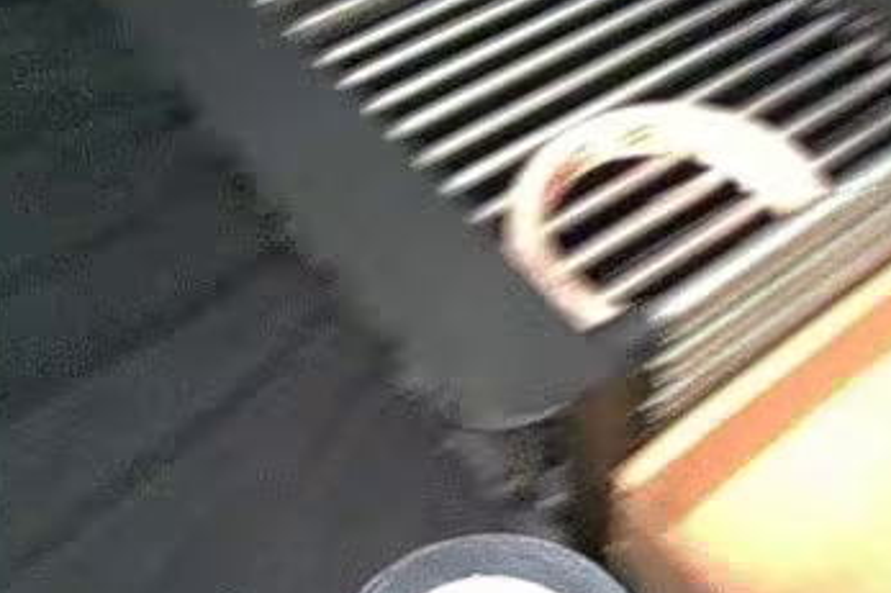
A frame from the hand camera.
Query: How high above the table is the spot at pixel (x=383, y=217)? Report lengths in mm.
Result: 87 millimetres
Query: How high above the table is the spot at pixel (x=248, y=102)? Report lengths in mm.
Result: 86 millimetres
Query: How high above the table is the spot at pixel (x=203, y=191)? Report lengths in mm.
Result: 0 millimetres
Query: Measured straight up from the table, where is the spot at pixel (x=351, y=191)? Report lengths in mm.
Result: 87 millimetres
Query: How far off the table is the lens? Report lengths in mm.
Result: 239 millimetres
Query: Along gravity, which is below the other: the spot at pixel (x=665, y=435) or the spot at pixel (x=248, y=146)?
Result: The spot at pixel (x=665, y=435)
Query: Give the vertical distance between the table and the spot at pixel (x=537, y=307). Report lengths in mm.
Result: 87 millimetres
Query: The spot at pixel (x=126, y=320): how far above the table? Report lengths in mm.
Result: 0 millimetres
